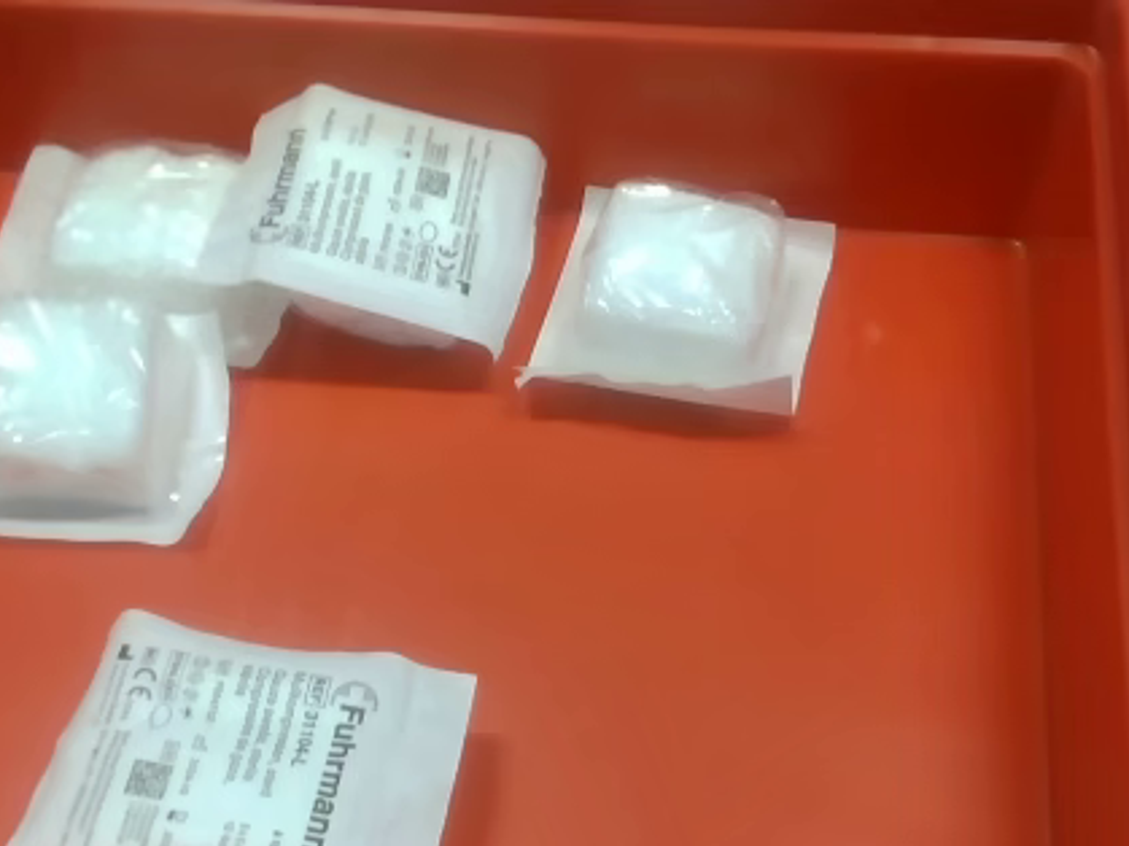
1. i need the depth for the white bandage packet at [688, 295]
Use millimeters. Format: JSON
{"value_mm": 420}
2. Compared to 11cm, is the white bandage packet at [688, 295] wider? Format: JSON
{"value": false}
